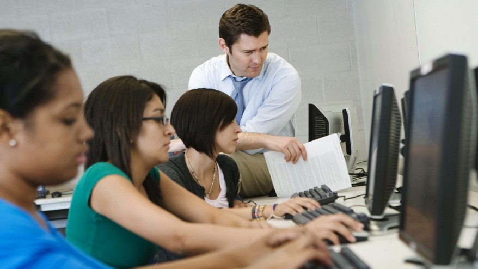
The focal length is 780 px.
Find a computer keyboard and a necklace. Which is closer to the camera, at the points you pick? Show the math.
Computer keyboard: pixel (330, 211), depth ≈ 211.1 cm
Necklace: pixel (196, 176), depth ≈ 263.4 cm
Depths: 211.1 < 263.4
Closer to the camera: computer keyboard
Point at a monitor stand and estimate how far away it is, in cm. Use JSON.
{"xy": [352, 170], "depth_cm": 329.4}
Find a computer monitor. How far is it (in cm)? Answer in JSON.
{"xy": [382, 152], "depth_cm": 196.2}
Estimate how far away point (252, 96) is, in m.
3.12
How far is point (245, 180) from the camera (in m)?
2.94
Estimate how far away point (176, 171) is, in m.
2.57
